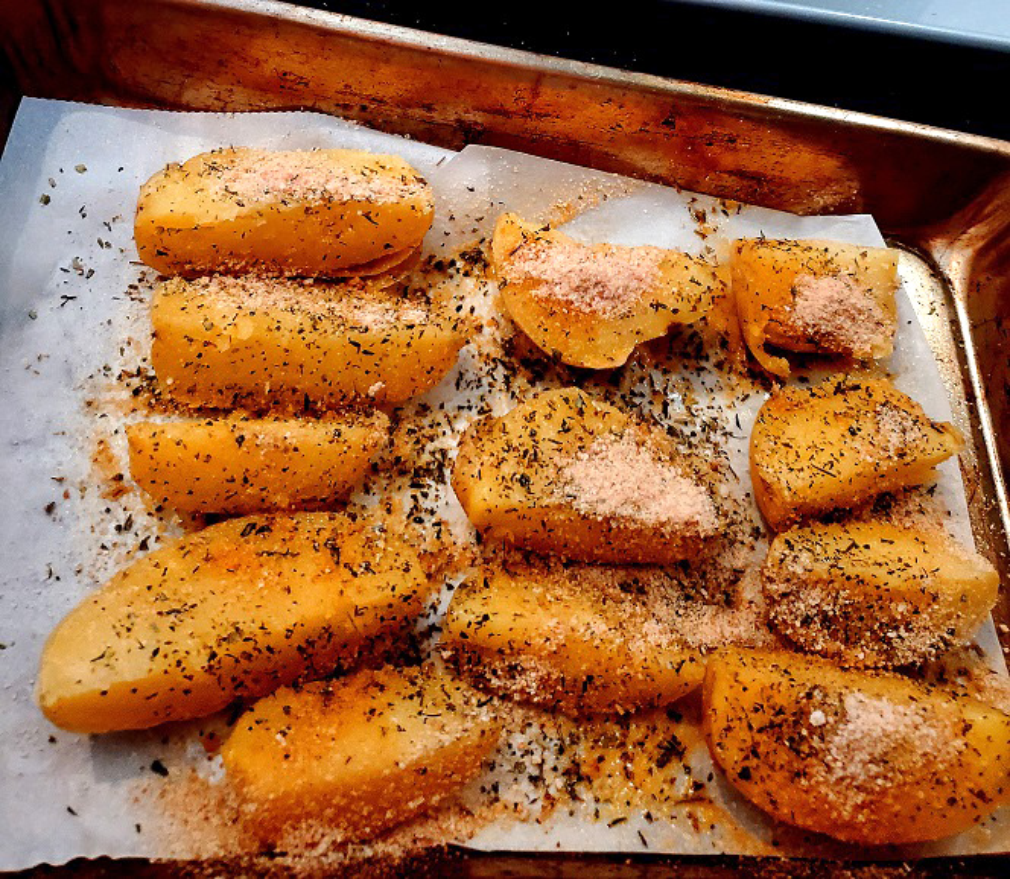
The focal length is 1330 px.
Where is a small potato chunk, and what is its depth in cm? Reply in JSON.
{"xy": [227, 619], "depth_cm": 29.6}
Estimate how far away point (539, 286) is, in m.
0.347
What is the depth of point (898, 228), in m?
0.399
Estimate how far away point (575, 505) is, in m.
0.318
